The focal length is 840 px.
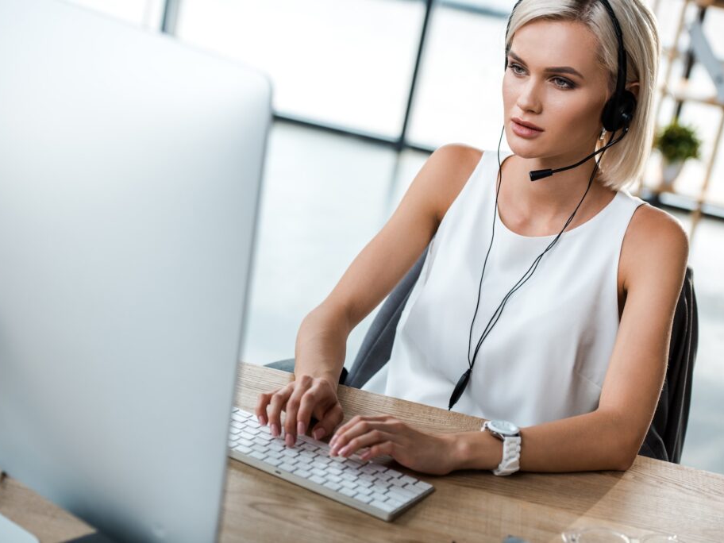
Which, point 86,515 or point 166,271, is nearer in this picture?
point 166,271

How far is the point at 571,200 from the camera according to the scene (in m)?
1.63

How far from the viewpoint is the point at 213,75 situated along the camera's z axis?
60cm

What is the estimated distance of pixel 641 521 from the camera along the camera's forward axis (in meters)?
1.05

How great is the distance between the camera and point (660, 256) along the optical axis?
4.84 feet

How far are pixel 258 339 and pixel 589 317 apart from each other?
2.09m

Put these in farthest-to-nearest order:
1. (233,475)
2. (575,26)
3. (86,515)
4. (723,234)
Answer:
(723,234)
(575,26)
(233,475)
(86,515)

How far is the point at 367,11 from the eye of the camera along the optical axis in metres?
7.40

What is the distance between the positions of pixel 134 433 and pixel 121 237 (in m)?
0.15

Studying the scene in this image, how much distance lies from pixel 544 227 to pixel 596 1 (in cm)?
42

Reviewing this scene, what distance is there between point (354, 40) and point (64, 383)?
7.08m

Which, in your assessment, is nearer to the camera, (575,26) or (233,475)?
(233,475)

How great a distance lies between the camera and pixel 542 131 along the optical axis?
1484mm

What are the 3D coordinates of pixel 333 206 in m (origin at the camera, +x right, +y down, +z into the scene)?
(-0.17, -0.40, 5.23)

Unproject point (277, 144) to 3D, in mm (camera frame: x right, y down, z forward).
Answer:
(-656, -989, 6542)

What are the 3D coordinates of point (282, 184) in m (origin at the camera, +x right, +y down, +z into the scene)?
(-0.52, -0.56, 5.45)

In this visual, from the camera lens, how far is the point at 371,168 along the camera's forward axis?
640 centimetres

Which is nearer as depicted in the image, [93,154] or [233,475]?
[93,154]

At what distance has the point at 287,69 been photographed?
7.57 m

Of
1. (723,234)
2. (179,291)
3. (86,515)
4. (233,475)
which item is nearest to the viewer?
(179,291)

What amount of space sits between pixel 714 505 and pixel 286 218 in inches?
153

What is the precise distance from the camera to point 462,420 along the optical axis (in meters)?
1.25

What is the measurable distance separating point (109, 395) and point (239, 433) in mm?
413
